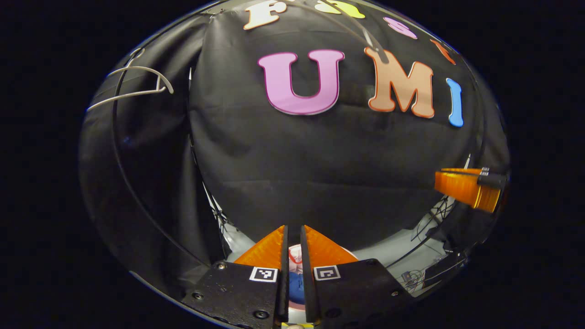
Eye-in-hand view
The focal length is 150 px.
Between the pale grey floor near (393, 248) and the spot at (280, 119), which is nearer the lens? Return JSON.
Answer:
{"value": "spot at (280, 119)"}
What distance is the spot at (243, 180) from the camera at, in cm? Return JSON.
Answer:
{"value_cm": 61.4}
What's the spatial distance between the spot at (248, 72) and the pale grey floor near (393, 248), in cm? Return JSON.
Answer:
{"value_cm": 144.7}
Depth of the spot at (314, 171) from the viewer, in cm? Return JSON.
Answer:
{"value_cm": 57.0}
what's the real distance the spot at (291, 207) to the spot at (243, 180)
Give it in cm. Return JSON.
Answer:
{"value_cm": 25.7}
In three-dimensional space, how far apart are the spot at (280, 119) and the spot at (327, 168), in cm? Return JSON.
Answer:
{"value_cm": 27.9}
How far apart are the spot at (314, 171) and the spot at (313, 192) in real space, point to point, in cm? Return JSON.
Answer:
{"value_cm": 10.9}
